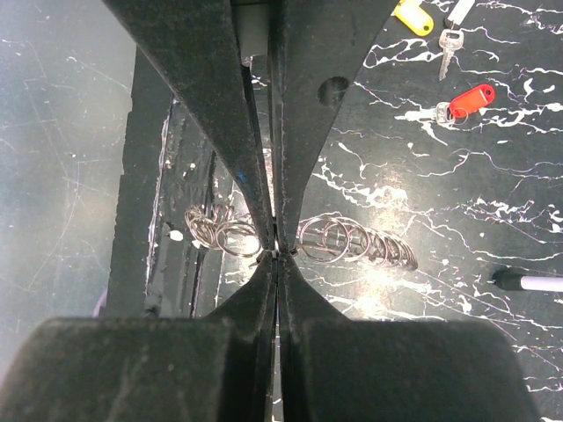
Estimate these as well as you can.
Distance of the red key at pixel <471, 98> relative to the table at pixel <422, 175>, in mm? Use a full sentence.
Between the table at pixel <422, 175> and the red key at pixel <471, 98>, the distance is 95 mm.
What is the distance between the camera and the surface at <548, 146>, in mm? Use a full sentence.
Relative to the camera, the surface at <548, 146> sits at a depth of 362 mm.
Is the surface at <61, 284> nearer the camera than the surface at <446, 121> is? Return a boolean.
false
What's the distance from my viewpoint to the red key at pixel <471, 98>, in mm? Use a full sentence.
The red key at pixel <471, 98> sits 368 mm from the camera.
